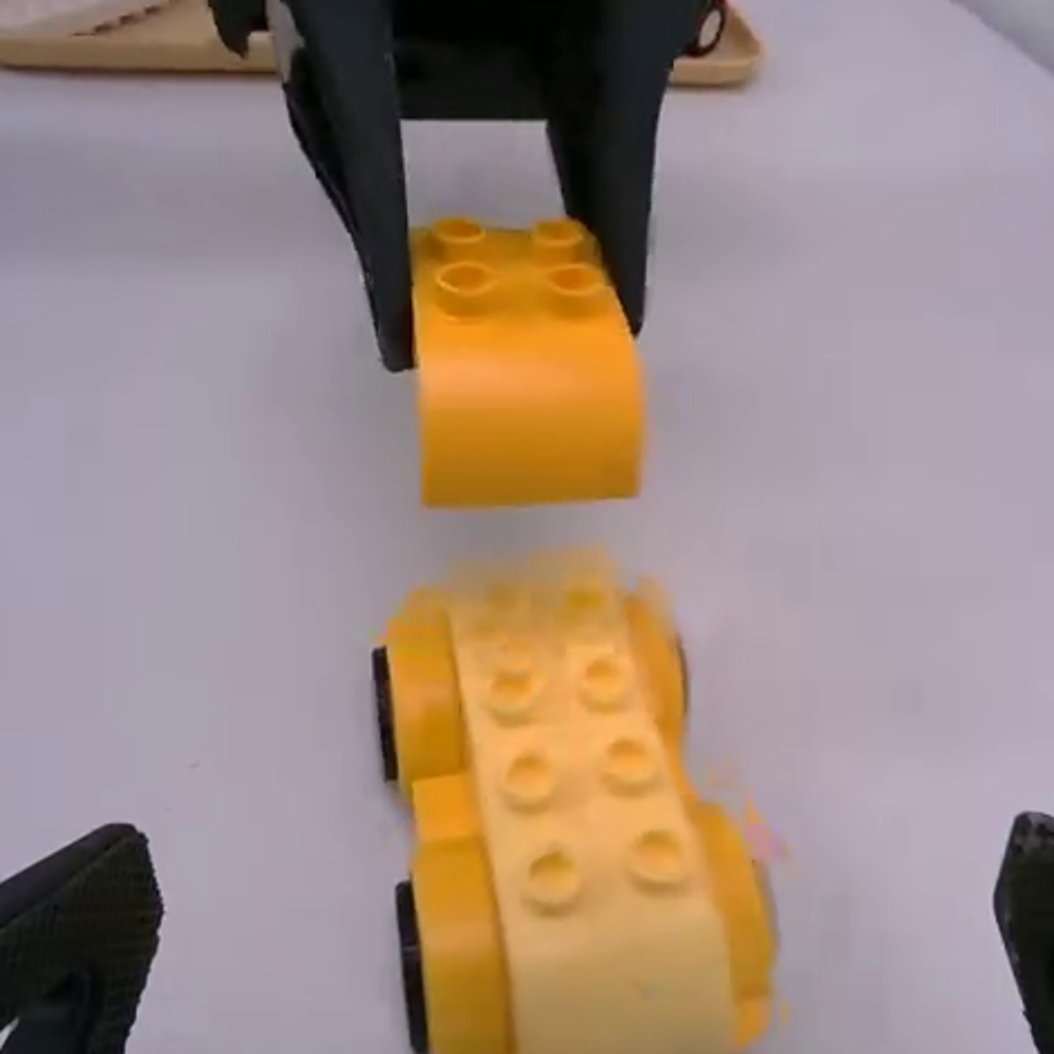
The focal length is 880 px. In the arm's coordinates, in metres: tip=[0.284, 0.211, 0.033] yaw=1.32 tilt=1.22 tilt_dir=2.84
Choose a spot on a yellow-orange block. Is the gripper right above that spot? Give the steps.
Yellow-orange block: at (533, 412)
Where the gripper would land: (546, 977)
Offset right in the picture ≈ -0.007 m
Offset up in the picture ≈ 0.056 m
Picture right, in the arm's axes = (cos(yaw), sin(yaw)) = (cos(1.32), sin(1.32)) = (0.248, 0.969)
Picture up, in the arm's axes = (-sin(yaw), cos(yaw)) = (-0.969, 0.248)
Move = offset right * picture right + offset up * picture up = -0.007 * (0.248, 0.969) + 0.056 * (-0.969, 0.248) = (-0.056, 0.007) m
New position = tip + move = (0.284, 0.211) + (-0.056, 0.007) = (0.228, 0.218) m
Distance to move = sqrt((-0.056)^2 + 0.007^2) = 0.056 m
Lined up (within 0.02 m)? 0.056 >= 0.02, so no
